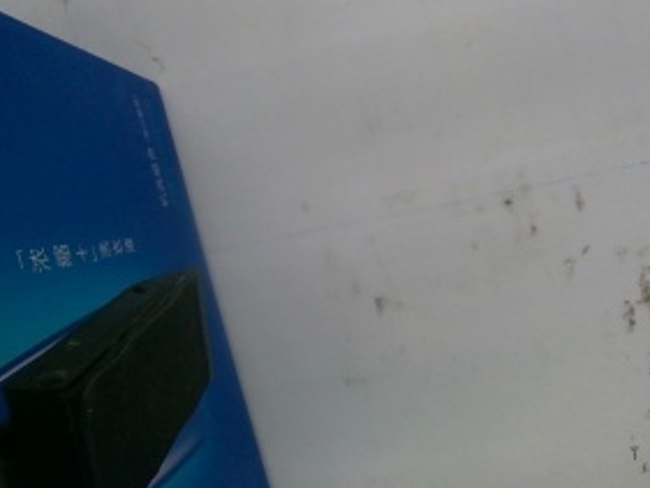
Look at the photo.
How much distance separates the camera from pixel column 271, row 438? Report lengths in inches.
10

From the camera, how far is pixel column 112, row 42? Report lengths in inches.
10

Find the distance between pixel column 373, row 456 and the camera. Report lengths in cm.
25

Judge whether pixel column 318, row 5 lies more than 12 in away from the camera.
No.

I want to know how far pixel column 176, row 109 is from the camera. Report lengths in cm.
25

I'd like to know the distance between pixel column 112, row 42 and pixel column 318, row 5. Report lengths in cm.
10

